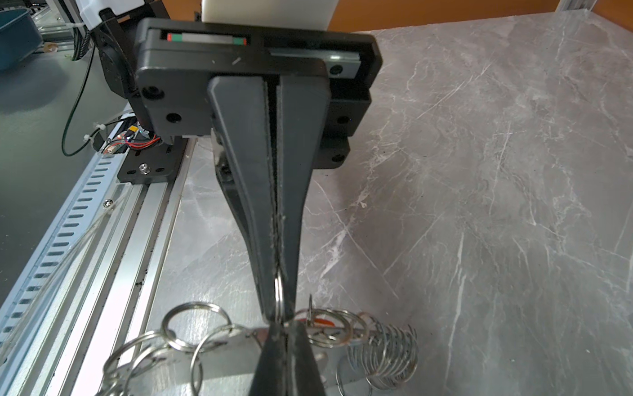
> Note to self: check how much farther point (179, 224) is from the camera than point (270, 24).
Roughly 187 mm
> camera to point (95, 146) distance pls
Roughly 379 mm
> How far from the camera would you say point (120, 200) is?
Roughly 324 mm
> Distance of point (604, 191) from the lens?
Roughly 328 mm
